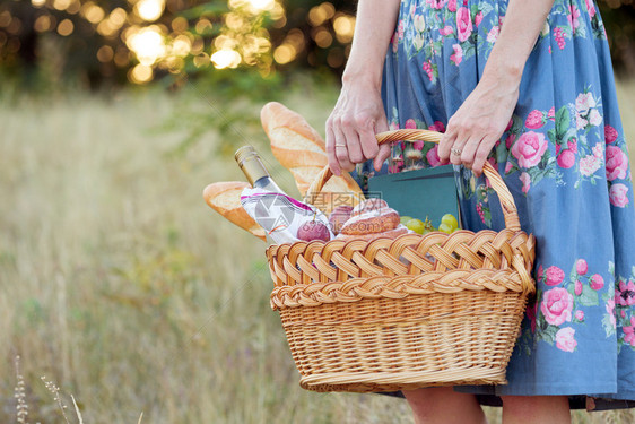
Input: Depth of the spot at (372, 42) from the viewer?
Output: Depth: 179.8 cm.
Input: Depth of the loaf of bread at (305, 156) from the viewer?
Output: Depth: 190.1 cm.
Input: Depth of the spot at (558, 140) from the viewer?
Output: Depth: 162.8 cm.
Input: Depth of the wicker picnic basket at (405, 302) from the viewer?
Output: Depth: 153.6 cm.
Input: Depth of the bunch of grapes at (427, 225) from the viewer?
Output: Depth: 167.8 cm.
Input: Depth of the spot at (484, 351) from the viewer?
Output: Depth: 152.9 cm.
